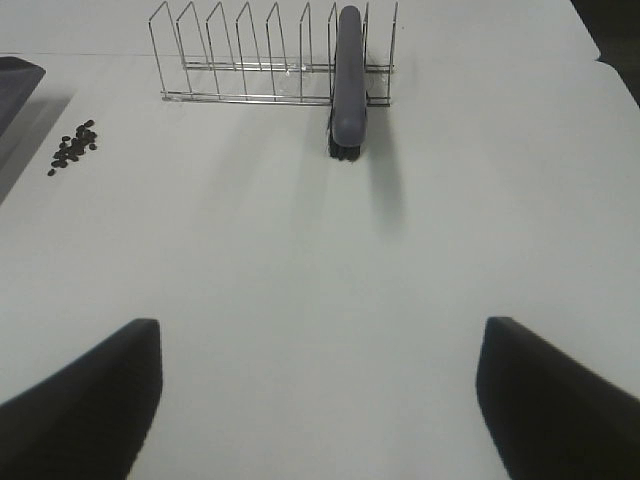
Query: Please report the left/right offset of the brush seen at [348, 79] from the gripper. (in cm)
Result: 4 cm to the right
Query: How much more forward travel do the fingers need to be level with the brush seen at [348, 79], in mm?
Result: 412 mm
